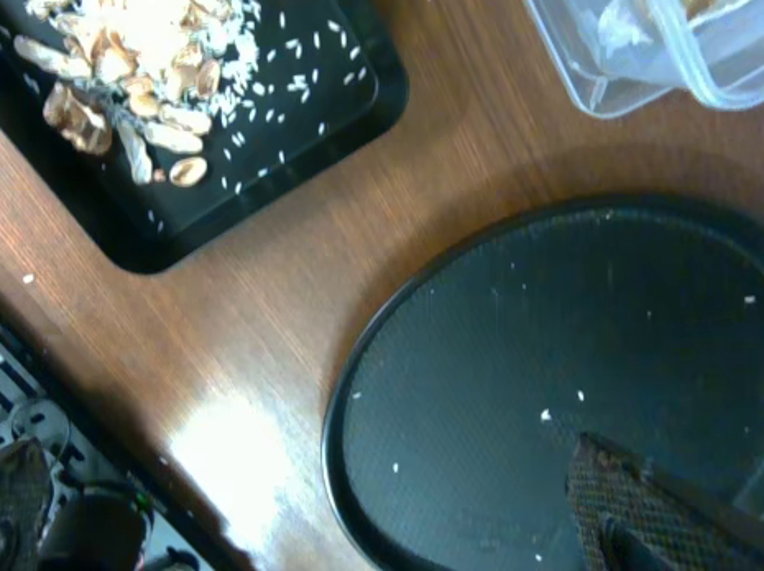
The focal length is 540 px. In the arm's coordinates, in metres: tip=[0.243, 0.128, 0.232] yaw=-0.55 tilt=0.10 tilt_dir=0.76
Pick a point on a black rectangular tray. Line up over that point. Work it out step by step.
Black rectangular tray: pixel (150, 223)
Where the gripper would land: (305, 189)
Gap right in the image: about -0.095 m
Gap up in the image: about -0.021 m
Image right, in the arm's axes = (cos(yaw), sin(yaw)) = (cos(-0.55), sin(-0.55)) = (0.853, -0.523)
Image up, in the arm's axes = (-sin(yaw), cos(yaw)) = (0.523, 0.853)
Move = gap right * image right + gap up * image up = -0.095 * (0.853, -0.523) + (-0.021) * (0.523, 0.853) = (-0.092, 0.032) m
Target = tip + move = (0.243, 0.128) + (-0.092, 0.032) = (0.151, 0.160) m
Length of the move = sqrt((-0.092)^2 + 0.032^2) = 0.097 m
Lined up already (within 0.02 m)? 0.097 >= 0.02, so no
